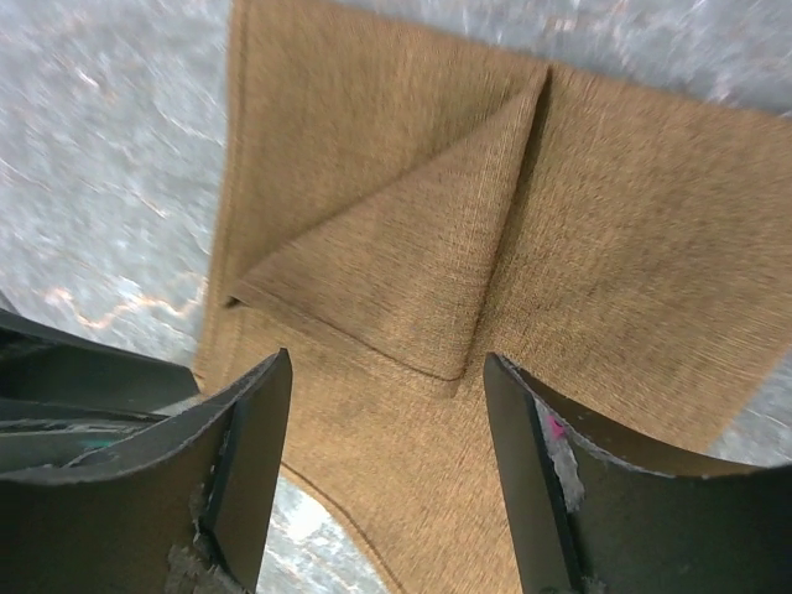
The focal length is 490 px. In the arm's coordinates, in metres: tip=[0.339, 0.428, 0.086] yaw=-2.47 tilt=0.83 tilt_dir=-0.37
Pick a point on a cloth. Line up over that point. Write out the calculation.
Cloth: at (443, 198)
Going straight down, the gripper lands at: (450, 330)
Gap right in the picture ≈ -0.007 m
Gap up in the picture ≈ 0.051 m
Picture right, in the arm's axes = (cos(yaw), sin(yaw)) = (cos(-2.47), sin(-2.47)) = (-0.783, -0.622)
Picture up, in the arm's axes = (-sin(yaw), cos(yaw)) = (0.622, -0.783)
Move = gap right * picture right + gap up * picture up = -0.007 * (-0.783, -0.622) + 0.051 * (0.622, -0.783) = (0.037, -0.036) m
Target = tip + move = (0.339, 0.428) + (0.037, -0.036) = (0.376, 0.392) m
Length of the move = sqrt(0.037^2 + (-0.036)^2) = 0.052 m
Lined up already (within 0.02 m)? 0.052 >= 0.02, so no
